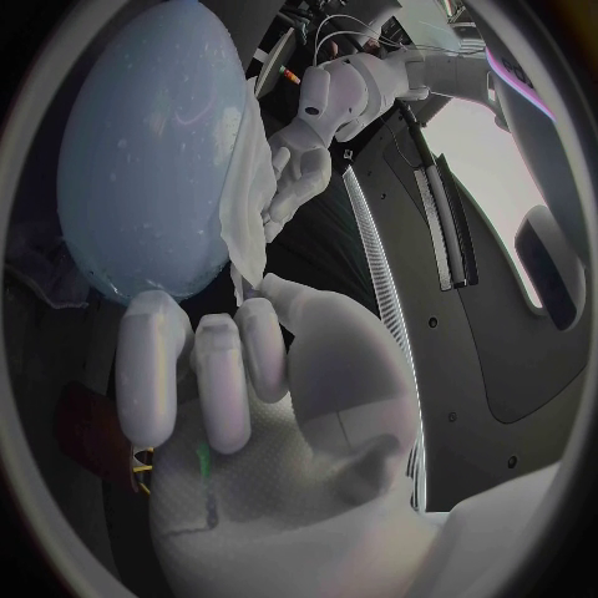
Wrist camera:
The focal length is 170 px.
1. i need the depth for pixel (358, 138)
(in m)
2.136 meters
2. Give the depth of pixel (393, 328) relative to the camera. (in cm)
130.5 centimeters
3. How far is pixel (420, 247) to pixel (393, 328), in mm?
717 millimeters
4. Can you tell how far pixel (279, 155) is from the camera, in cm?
16.6 centimeters
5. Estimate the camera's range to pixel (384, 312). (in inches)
54.9 inches
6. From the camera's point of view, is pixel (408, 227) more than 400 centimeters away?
No
